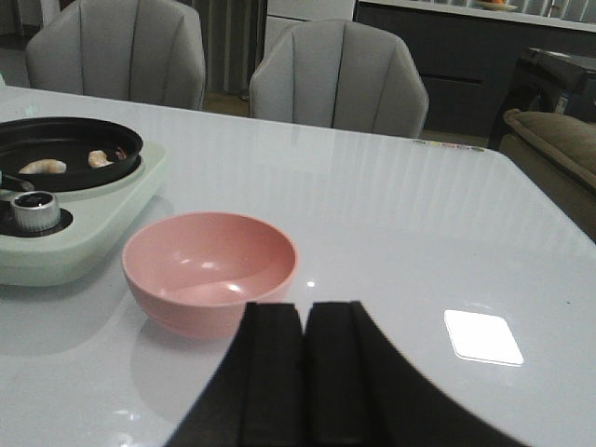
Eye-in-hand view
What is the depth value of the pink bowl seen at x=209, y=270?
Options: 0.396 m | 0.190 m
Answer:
0.396 m
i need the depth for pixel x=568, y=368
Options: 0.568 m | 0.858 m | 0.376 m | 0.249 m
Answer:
0.376 m
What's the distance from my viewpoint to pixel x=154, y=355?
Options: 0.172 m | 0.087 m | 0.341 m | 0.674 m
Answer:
0.341 m
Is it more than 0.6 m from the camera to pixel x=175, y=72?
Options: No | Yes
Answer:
Yes
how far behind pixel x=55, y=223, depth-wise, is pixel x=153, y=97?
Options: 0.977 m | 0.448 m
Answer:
0.977 m
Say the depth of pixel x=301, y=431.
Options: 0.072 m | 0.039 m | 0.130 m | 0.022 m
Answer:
0.072 m
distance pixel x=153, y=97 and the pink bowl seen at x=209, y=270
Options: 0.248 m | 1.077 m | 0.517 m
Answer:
1.077 m
